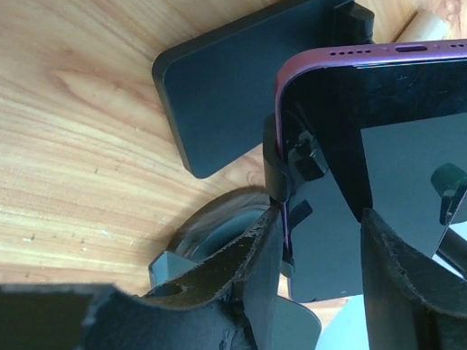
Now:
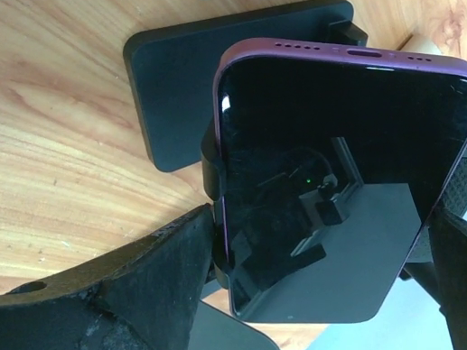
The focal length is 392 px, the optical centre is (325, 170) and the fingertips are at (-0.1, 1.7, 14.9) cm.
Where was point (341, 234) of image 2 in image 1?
[384, 213]
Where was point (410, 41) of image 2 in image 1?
[415, 18]
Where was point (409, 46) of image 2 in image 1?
[415, 23]
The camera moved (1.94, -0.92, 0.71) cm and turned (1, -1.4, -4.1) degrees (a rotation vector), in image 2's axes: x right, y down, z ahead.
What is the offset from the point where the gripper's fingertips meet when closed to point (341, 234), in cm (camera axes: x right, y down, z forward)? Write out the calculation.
Same point in image 1: (384, 213)
Lens distortion: small
Without the rotation = (384, 213) rotated by (-1, 1.4, 4.1) degrees = (390, 225)
Disparity in x = 390 - 341 = 49 px
Pixels from centre = 390 - 325 = 65 px
Depth = (focal length × move right - pixels from centre × move ahead) / disparity = (392 × 1.94 - 65 × 0.71) / 49 = (760.48 - 46.15) / 49 = 714.33 / 49 = 14.6 cm
Right of the camera = (x - centre x) × depth / focal length = (341 - 325) × 14.6 / 392 = 0.6 cm
Down from the camera = (y - centre y) × depth / focal length = (234 - 170) × 14.6 / 392 = 2.4 cm
From the fingertips = (right, down, depth) - fingertips = (0.6, 2.4, 14.6) - (-0.1, 1.7, 14.9) = (0.7, 0.7, -0.3) cm
Between the fingers? yes
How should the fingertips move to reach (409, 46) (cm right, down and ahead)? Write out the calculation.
Same point in image 1: (415, 23)
Lens distortion: small
Without the rotation = (415, 23) rotated by (-1, 1.4, 4.1) degrees = (435, 37)
Disparity in x = 435 - 409 = 26 px
Pixels from centre = 435 - 325 = 110 px
Depth = (focal length × move right - pixels from centre × move ahead) / disparity = (392 × 1.94 - 110 × 0.71) / 26 = (760.48 - 78.1) / 26 = 682.38 / 26 = 26.2 cm
Right of the camera = (x - centre x) × depth / focal length = (409 - 325) × 26.2 / 392 = 5.6 cm
Down from the camera = (y - centre y) × depth / focal length = (46 - 170) × 26.2 / 392 = -8.3 cm
From the fingertips = (right, down, depth) - fingertips = (5.6, -8.3, 26.2) - (-0.1, 1.7, 14.9) = (5.7, -10.0, 11.3) cm
Between the fingers? no
